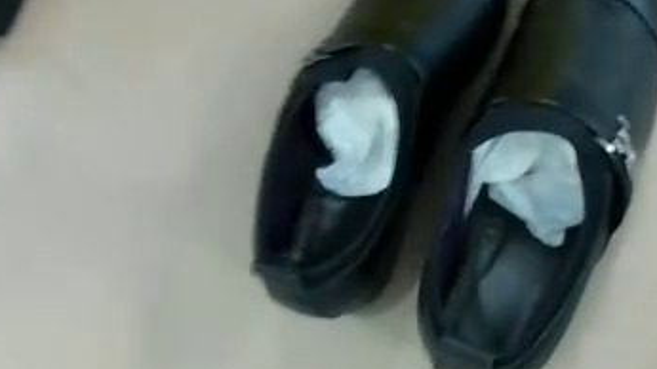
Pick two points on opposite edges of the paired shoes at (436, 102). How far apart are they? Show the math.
Actual size ≈ 16.3 cm
Edge pixels: (314, 49), (630, 187)
Size in the image = sqrt((630 - 314)^2 + (187 - 49)^2) = 345 px
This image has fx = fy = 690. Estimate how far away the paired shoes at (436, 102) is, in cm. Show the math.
Depth = focal length * actual size / size in the image = 690 * 16.3 / 345 = 32.6 cm
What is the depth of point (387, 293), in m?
0.389
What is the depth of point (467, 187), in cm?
30.3
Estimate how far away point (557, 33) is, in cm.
32.6
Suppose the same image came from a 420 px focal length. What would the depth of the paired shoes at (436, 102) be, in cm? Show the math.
Depth = focal length * actual size / size in the image = 420 * 16.3 / 345 = 19.8 cm
